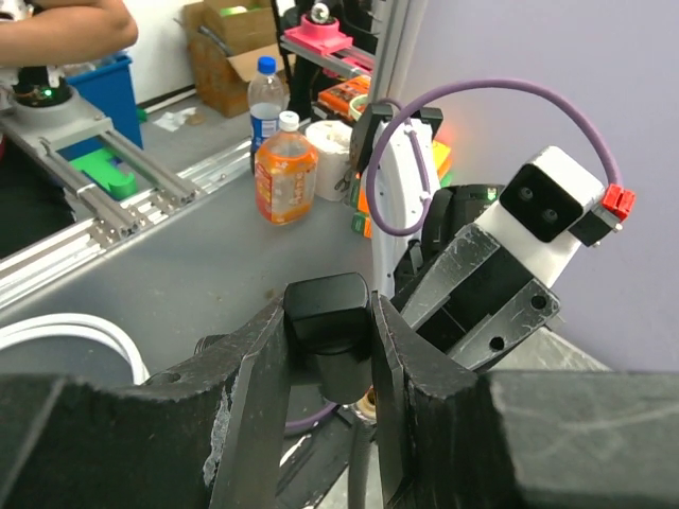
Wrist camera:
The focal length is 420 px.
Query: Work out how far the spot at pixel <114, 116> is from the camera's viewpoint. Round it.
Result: approximately 72 in
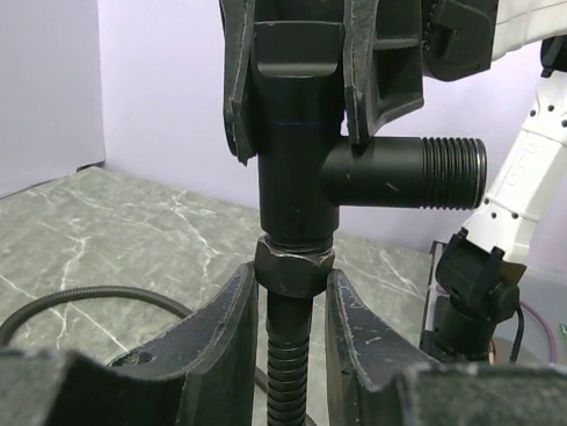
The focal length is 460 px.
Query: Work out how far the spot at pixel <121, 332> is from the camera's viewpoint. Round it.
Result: approximately 21 in
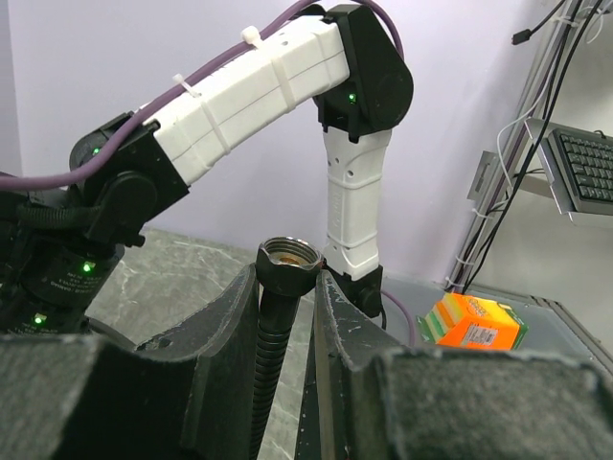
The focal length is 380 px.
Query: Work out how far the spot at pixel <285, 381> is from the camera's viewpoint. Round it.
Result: approximately 20 in
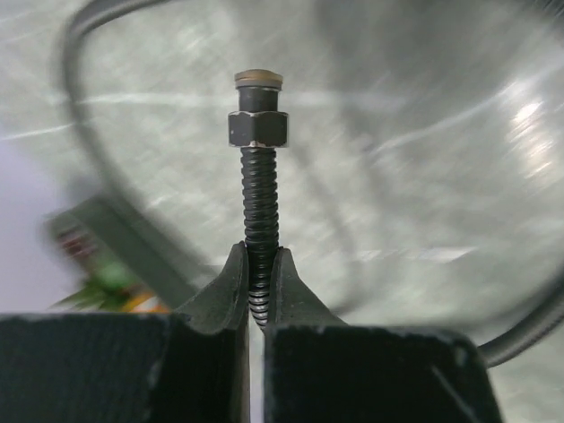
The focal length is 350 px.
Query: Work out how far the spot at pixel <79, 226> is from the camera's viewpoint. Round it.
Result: approximately 16 in
